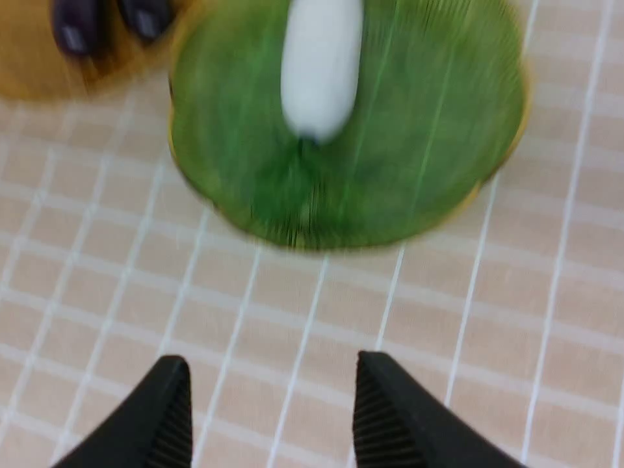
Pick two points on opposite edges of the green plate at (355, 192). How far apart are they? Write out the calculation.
True span ≈ 22.7 cm
Opposite edges: (170, 125), (524, 125)
Span in pixels = 524 − 170 = 354 px
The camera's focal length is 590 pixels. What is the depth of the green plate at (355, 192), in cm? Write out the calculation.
Distance from the camera = focal length × true span / span in pixels = 590 × 22.7 / 354 = 37.8 cm
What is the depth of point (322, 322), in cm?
38.6
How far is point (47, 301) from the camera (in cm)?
43.5
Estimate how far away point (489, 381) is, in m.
0.354
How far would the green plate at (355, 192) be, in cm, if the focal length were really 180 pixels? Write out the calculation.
Distance from the camera = focal length × true span / span in pixels = 180 × 22.7 / 354 = 11.5 cm
